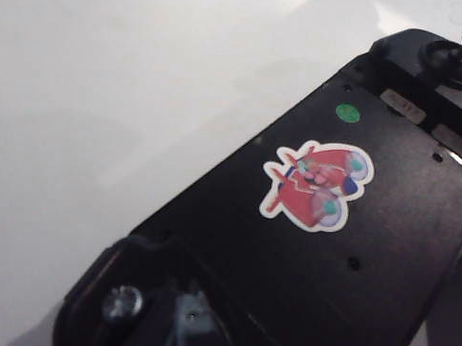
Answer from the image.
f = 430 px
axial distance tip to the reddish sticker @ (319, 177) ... 64 mm
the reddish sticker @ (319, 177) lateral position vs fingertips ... 44 mm right
